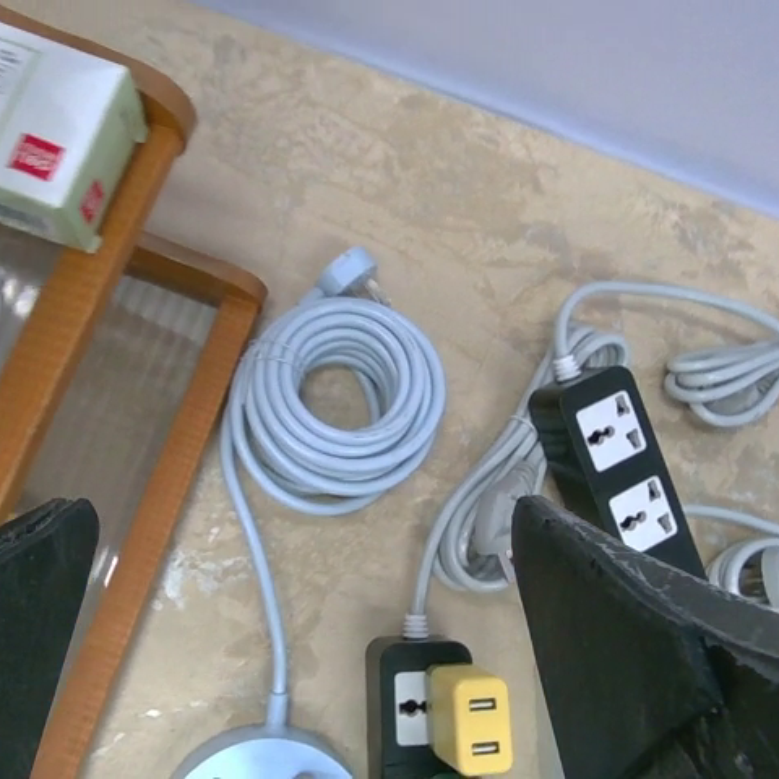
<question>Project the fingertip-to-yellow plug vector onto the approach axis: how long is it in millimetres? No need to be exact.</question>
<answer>27 millimetres.</answer>
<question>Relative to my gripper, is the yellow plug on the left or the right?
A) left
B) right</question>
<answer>B) right</answer>
